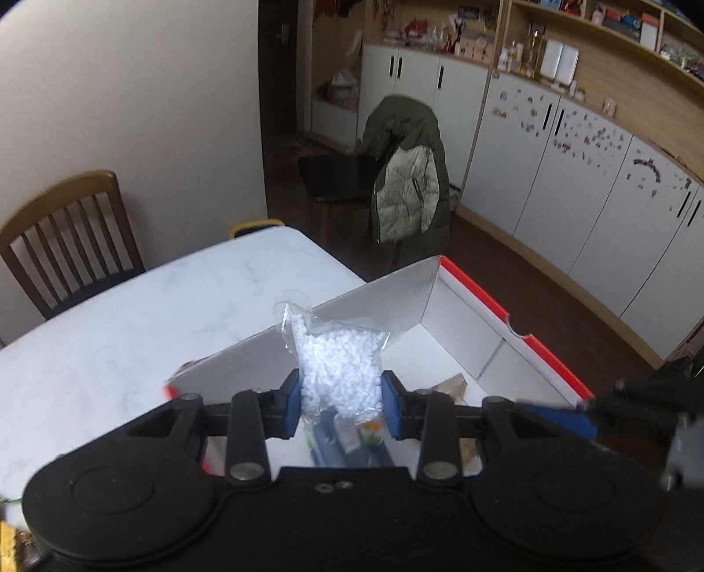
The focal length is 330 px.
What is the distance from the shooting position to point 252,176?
1173mm

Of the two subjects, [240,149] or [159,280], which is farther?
[240,149]

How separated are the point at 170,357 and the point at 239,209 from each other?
1.013 metres

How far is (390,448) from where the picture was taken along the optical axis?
0.934 feet

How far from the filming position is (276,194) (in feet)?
6.751

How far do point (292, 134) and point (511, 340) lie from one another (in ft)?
9.992

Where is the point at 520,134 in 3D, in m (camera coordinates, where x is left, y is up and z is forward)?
(-0.909, 0.859, 1.369)

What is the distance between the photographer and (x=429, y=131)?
1038 millimetres

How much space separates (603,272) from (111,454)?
1887mm

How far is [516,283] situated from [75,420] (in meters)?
1.791

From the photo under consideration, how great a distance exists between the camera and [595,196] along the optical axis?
119.1 centimetres

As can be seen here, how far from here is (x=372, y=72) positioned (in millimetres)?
1884

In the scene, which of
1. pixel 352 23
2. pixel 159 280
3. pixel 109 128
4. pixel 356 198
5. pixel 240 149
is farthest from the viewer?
pixel 352 23

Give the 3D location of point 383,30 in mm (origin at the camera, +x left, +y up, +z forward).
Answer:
(-270, 1950, 1760)

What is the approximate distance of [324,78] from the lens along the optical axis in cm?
231.7

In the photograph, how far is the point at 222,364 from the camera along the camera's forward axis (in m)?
0.230

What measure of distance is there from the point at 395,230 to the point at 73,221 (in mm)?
1181

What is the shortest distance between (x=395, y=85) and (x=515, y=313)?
1.603 meters

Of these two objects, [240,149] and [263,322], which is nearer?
[263,322]

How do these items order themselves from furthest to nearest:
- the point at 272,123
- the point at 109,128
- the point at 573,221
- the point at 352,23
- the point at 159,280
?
the point at 272,123 → the point at 352,23 → the point at 573,221 → the point at 109,128 → the point at 159,280

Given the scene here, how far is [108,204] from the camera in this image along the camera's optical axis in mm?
759

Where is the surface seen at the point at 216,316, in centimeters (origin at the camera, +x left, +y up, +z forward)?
(16.0, -1.9, 38.4)
